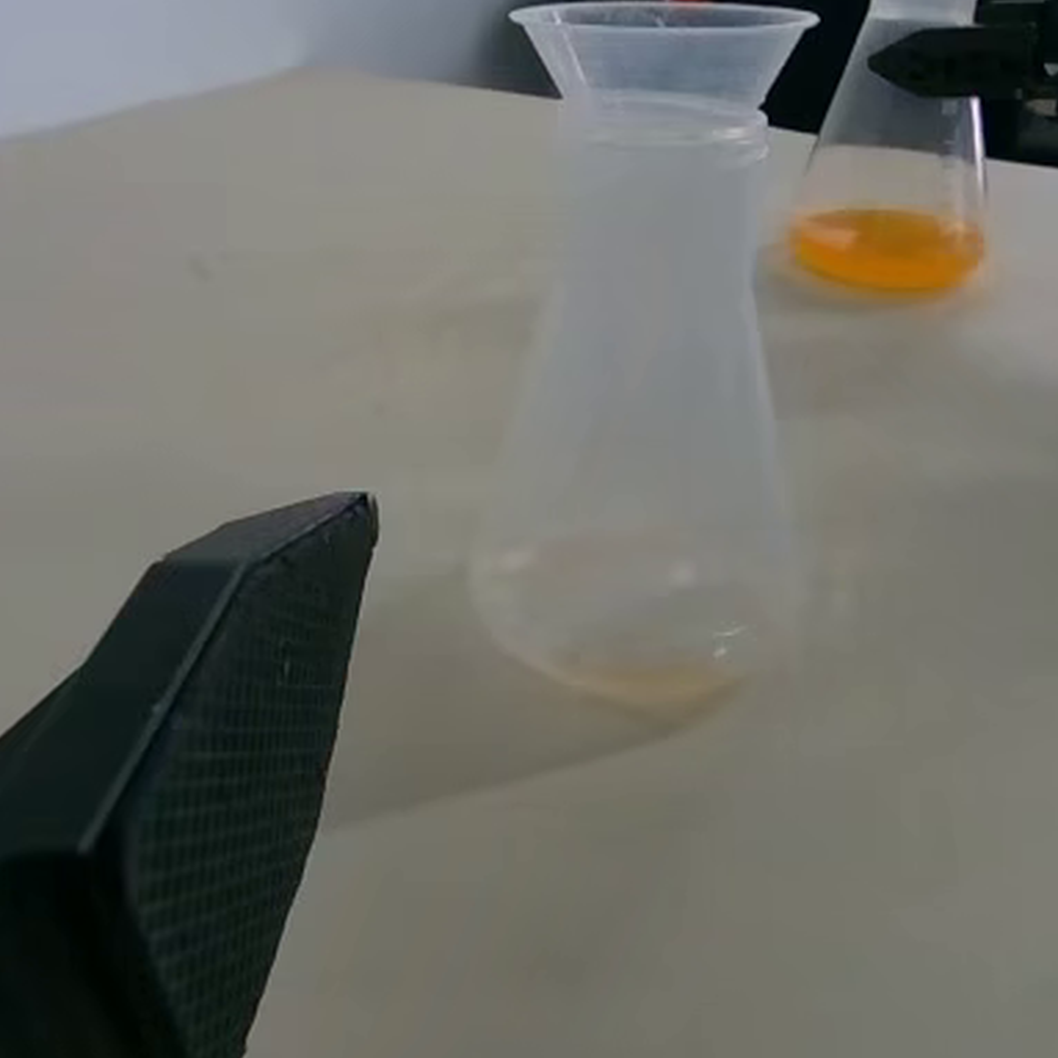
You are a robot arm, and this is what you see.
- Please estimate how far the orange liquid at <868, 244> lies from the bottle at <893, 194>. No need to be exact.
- 1 in
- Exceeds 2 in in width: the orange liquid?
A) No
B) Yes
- A) No
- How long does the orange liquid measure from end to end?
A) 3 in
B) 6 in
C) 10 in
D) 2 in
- A) 3 in
